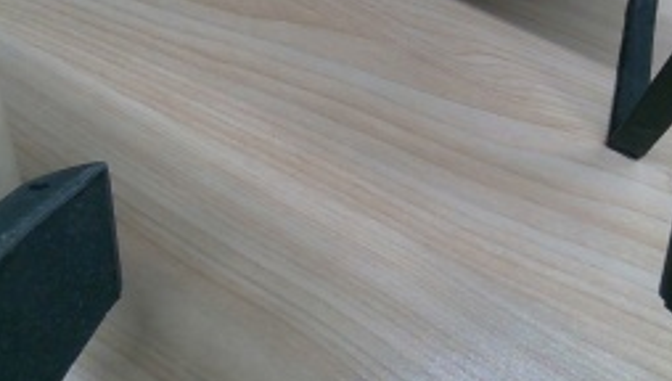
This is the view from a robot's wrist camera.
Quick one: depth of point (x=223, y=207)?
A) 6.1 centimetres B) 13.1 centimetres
B)
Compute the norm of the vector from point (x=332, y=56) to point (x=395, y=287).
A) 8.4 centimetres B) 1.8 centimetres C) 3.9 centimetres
A)
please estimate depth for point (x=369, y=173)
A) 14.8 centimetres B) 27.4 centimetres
A)
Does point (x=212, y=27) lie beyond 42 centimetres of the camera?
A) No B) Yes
A)
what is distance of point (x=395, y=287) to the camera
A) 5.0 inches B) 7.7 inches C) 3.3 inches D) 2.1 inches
A)
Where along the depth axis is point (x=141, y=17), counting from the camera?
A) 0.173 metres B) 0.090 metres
A)
